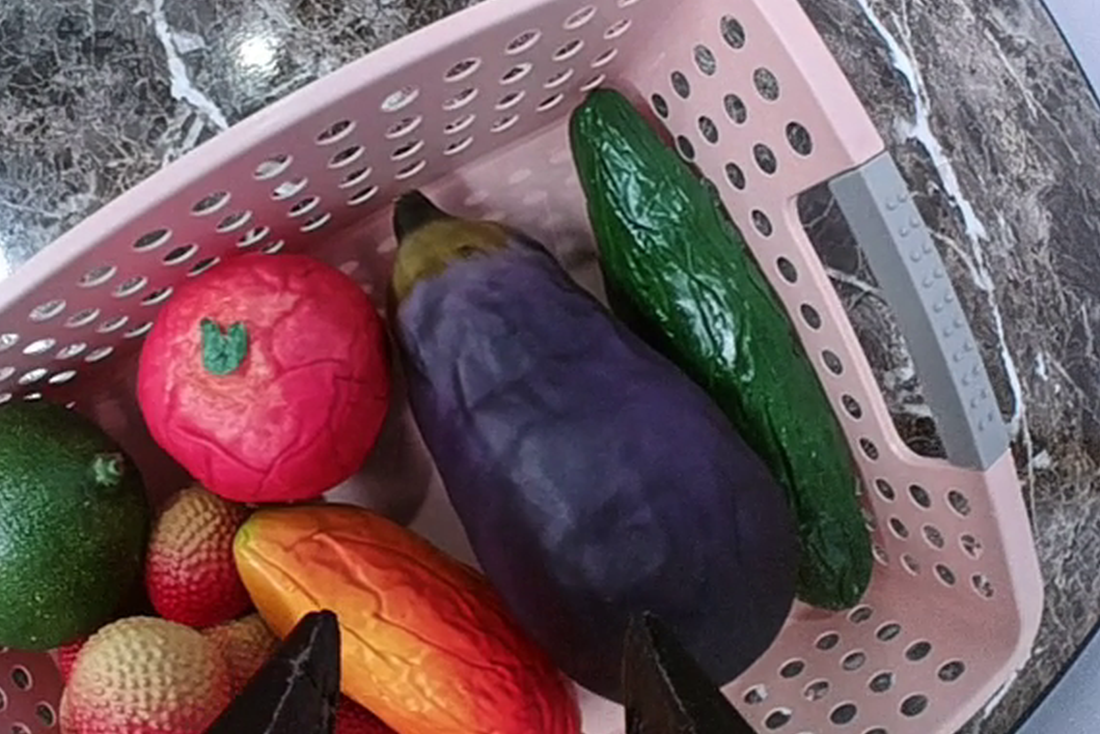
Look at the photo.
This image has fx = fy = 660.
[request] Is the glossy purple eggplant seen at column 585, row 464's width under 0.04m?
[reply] no
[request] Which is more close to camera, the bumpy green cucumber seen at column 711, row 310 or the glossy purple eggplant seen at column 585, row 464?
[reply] It's the glossy purple eggplant.
